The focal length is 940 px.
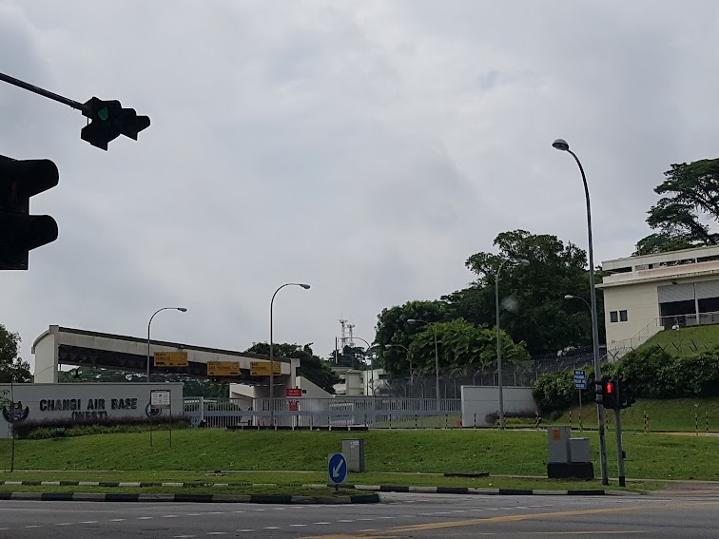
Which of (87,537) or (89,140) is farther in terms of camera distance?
(87,537)

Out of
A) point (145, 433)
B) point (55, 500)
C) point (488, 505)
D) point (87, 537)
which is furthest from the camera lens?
point (145, 433)

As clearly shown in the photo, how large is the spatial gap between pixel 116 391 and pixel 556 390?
29380mm

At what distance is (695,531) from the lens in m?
13.6

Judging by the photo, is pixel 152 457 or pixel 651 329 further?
pixel 651 329

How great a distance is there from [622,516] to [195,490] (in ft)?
41.1

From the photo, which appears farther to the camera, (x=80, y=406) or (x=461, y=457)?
(x=80, y=406)

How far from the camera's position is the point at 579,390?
58.1 meters

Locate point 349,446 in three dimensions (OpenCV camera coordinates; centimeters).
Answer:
(-35, 628, 3322)

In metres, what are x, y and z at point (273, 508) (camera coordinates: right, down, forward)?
(-1.90, 5.26, 20.64)

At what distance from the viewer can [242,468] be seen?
124ft

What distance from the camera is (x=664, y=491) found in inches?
1015

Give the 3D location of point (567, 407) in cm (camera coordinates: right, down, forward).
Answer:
(1419, 942, 6398)

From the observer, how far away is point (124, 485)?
29642mm

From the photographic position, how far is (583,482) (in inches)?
1089

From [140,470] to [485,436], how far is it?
1444 centimetres

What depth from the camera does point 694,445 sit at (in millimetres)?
36022

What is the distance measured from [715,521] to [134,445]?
111 ft

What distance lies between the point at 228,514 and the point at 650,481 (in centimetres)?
1546

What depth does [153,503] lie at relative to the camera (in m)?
23.2

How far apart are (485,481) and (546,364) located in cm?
4573

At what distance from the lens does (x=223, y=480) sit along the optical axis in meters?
30.0

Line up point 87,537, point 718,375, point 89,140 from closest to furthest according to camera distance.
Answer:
point 89,140, point 87,537, point 718,375
